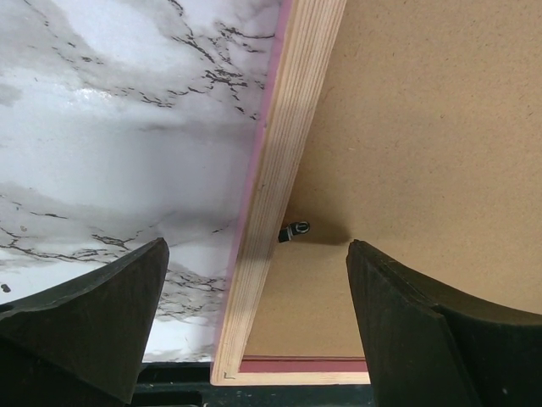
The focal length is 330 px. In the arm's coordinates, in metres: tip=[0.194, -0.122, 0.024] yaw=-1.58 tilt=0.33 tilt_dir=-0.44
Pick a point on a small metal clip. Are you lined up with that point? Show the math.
Small metal clip: at (295, 229)
Going straight down, the gripper lands at: (258, 248)
Offset right in the image ≈ 0.019 m
Offset up in the image ≈ 0.003 m
Image right, in the arm's axes = (cos(yaw), sin(yaw)) = (cos(-1.58), sin(-1.58)) = (-0.009, -1.000)
Image up, in the arm's axes = (-sin(yaw), cos(yaw)) = (1.000, -0.009)
Move = offset right * image right + offset up * image up = 0.019 * (-0.009, -1.000) + 0.003 * (1.000, -0.009) = (0.003, -0.019) m
Target = tip + move = (0.194, -0.122) + (0.003, -0.019) = (0.197, -0.141) m
Distance to move = sqrt(0.003^2 + (-0.019)^2) = 0.019 m
Lined up (within 0.02 m)? 0.019 < 0.02, so yes
